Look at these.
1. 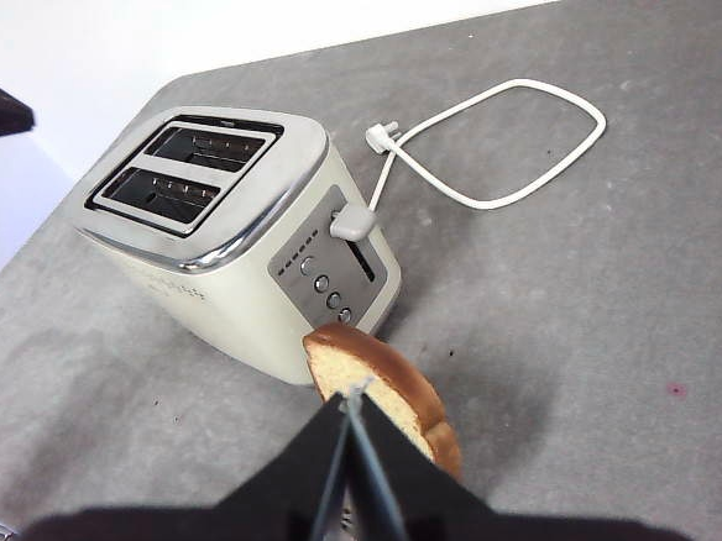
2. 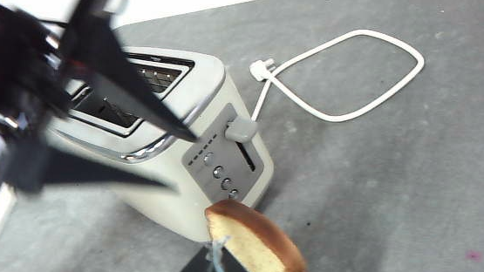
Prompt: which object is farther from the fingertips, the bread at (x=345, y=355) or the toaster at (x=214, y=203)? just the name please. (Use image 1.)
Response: the toaster

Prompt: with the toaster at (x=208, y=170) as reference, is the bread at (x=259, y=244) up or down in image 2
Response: down

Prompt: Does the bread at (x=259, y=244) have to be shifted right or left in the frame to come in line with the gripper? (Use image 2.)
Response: left

